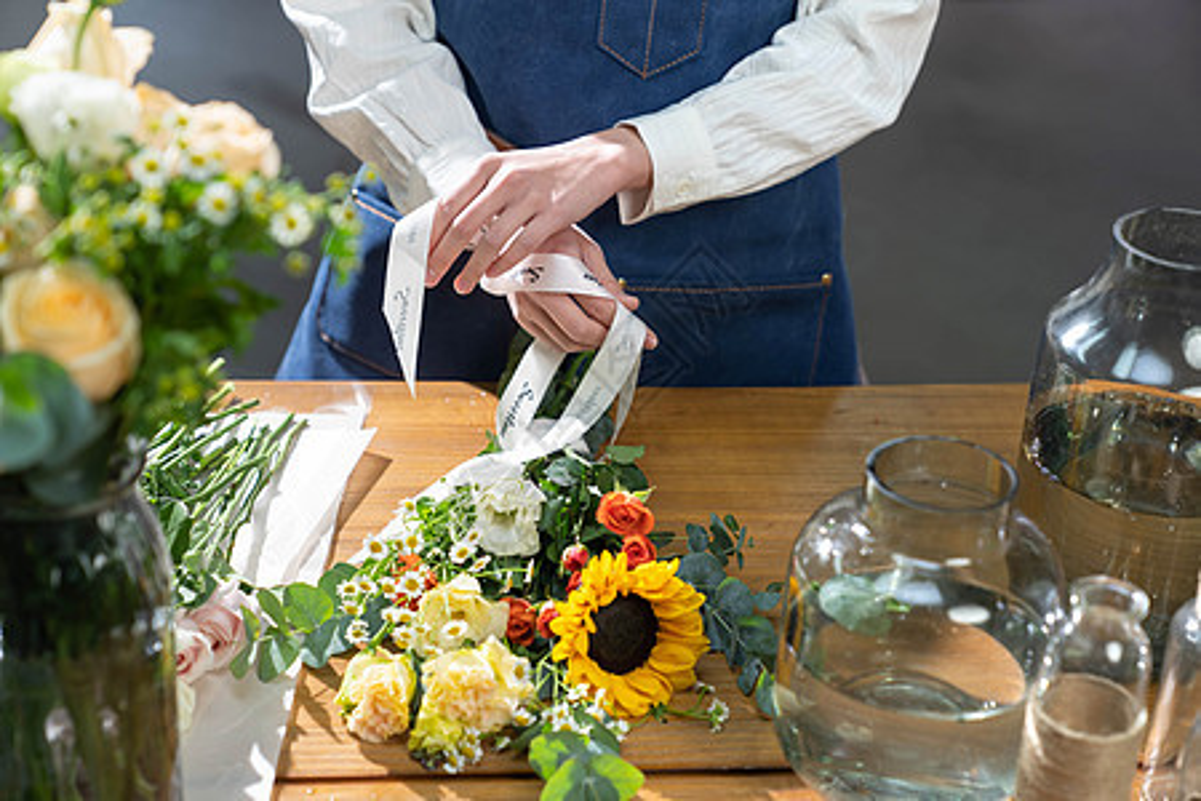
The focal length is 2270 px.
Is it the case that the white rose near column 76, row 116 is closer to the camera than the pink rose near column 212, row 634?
yes
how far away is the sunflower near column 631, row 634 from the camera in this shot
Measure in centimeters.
The depth is 147.6 cm.
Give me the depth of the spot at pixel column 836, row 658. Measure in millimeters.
It's about 1379 mm away.
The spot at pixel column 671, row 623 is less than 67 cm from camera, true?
no
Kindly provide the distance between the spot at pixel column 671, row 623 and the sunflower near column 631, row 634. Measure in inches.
Straight line: 1.2 in.
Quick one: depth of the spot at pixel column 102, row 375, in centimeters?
Close to 113.2 cm.
